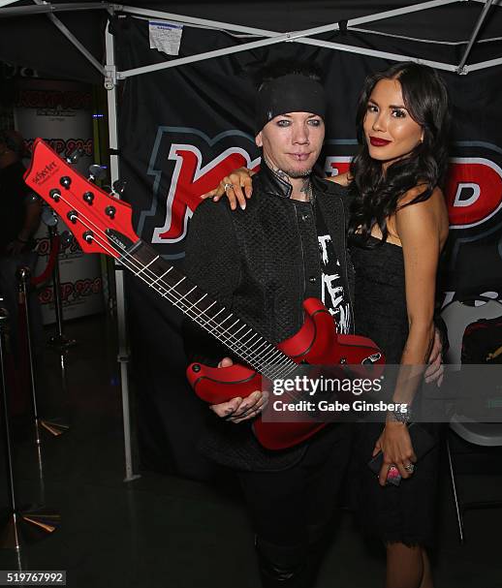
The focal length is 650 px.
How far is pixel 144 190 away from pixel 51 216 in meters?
1.90

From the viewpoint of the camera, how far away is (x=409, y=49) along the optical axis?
339 cm

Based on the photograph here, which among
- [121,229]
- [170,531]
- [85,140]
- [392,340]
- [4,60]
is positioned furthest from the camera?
[85,140]

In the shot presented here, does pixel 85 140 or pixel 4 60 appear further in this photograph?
pixel 85 140

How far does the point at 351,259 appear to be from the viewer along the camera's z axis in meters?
2.26

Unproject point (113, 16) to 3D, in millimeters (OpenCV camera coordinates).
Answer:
(-704, -1424, 3334)

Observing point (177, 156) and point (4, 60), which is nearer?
point (4, 60)

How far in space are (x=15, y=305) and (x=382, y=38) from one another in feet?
11.9

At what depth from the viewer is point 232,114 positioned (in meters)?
3.51

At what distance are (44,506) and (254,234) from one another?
2375 millimetres

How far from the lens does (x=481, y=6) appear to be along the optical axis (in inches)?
125

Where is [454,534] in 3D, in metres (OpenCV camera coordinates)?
(1.07, 1.26, 3.39)

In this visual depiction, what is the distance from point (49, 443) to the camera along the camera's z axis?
448 centimetres

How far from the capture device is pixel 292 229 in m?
2.14

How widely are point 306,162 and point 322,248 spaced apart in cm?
29

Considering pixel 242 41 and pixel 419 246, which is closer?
pixel 419 246

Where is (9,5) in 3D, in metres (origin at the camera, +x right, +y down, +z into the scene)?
(-0.98, -1.18, 2.64)

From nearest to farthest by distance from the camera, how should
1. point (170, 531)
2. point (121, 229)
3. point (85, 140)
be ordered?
point (121, 229)
point (170, 531)
point (85, 140)

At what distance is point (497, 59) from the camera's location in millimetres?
3339

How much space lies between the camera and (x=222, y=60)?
3.46 meters

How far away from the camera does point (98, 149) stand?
7.83 m

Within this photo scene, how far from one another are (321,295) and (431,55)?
1902 millimetres

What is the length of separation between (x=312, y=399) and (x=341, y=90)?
2.01m
